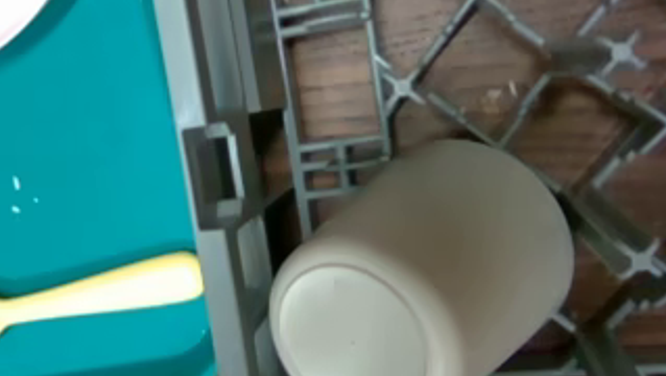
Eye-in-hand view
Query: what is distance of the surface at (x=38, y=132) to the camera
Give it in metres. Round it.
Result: Approx. 0.30m
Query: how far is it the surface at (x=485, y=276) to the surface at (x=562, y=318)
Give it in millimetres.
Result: Approx. 96mm
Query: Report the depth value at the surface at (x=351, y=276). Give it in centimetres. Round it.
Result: Approx. 17cm
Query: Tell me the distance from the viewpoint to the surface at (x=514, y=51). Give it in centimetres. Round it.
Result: Approx. 26cm
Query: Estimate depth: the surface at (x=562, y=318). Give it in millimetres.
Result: Approx. 265mm
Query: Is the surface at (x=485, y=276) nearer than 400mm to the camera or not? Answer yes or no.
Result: Yes
